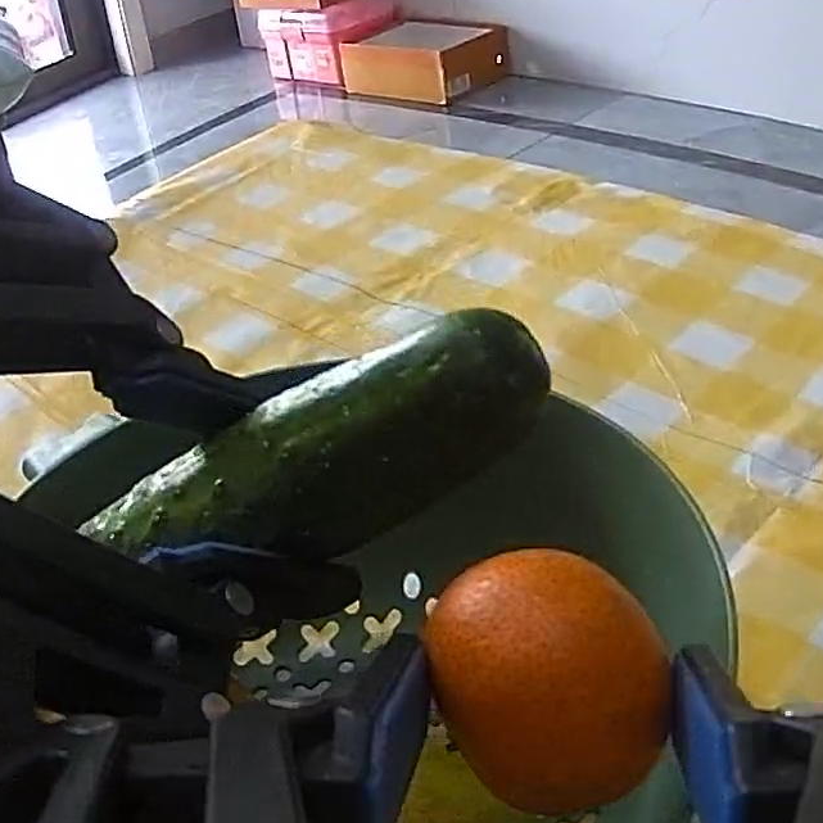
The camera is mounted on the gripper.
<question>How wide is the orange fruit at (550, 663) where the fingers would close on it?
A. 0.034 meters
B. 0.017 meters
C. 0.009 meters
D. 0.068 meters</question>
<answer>A</answer>
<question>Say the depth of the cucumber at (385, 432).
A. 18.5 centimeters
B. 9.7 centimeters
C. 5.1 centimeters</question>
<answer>A</answer>
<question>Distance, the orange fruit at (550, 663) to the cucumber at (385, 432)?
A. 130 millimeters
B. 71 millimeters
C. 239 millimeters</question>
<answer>B</answer>
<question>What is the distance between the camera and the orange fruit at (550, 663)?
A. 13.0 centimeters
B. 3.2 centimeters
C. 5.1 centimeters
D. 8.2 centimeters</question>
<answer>A</answer>
